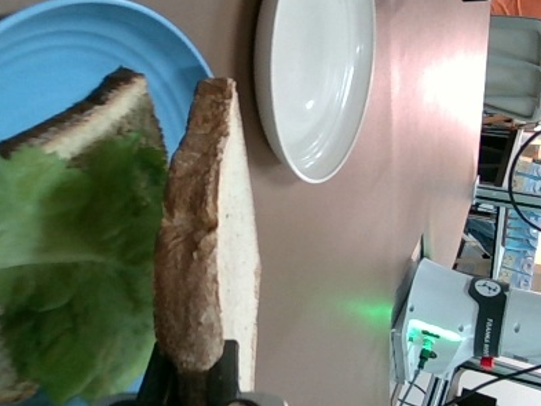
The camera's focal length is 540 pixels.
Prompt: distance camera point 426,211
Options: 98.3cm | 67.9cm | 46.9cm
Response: 98.3cm

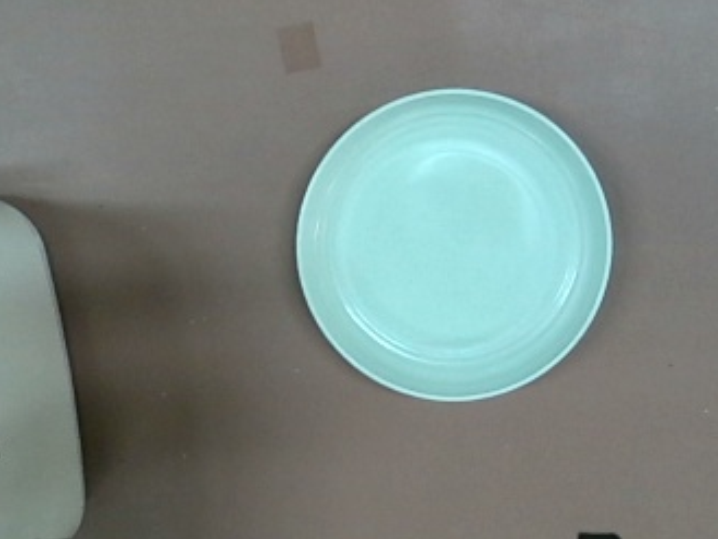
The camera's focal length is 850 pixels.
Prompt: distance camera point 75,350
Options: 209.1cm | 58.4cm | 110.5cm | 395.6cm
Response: 58.4cm

